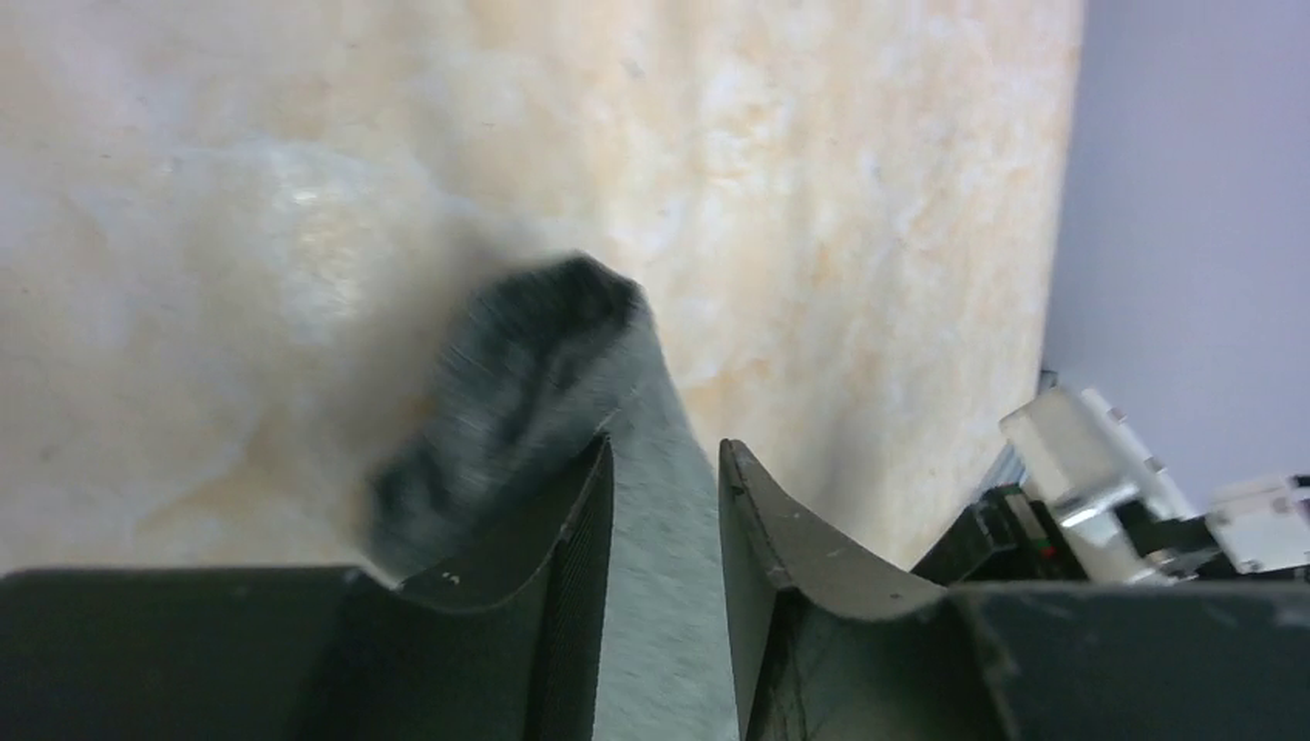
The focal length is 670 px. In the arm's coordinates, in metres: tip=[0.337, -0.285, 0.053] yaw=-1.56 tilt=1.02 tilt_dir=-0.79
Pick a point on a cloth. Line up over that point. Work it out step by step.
Cloth: at (552, 374)
Spot straight below the gripper: (602, 437)
Gap right in the picture ≈ -0.011 m
Gap up in the picture ≈ 0.017 m
Picture right, in the arm's axes = (cos(yaw), sin(yaw)) = (cos(-1.56), sin(-1.56)) = (0.011, -1.000)
Picture up, in the arm's axes = (-sin(yaw), cos(yaw)) = (1.000, 0.011)
Move = gap right * picture right + gap up * picture up = -0.011 * (0.011, -1.000) + 0.017 * (1.000, 0.011) = (0.017, 0.011) m
Goal = tip + move = (0.337, -0.285) + (0.017, 0.011) = (0.354, -0.274) m
Distance to move = sqrt(0.017^2 + 0.011^2) = 0.02025 m
Already lined up (within 0.02 m)? 0.02025 >= 0.02, so no
